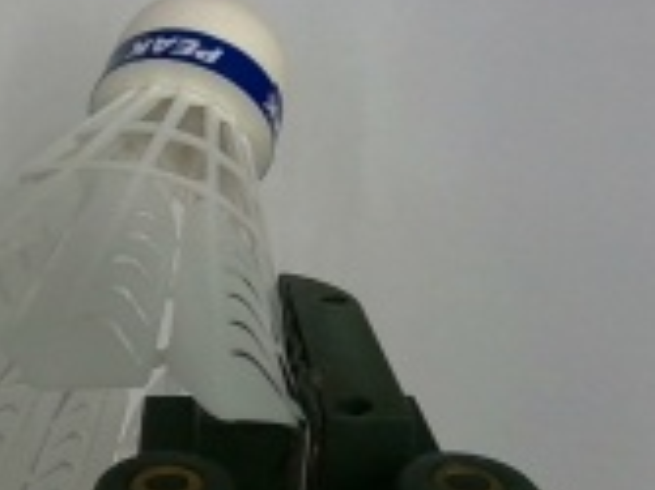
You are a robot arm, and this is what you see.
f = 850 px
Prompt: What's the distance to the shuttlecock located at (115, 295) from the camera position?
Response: It's about 9.3 centimeters away.

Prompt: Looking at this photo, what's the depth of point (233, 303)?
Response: About 9.3 centimeters.

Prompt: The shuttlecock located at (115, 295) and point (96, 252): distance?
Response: About 0.5 centimeters.

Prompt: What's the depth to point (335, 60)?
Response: It's about 19.7 centimeters away.

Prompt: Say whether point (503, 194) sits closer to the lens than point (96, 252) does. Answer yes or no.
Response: No.

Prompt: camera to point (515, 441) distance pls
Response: Around 19.0 centimeters.

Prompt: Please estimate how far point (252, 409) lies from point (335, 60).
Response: Around 12.6 centimeters.

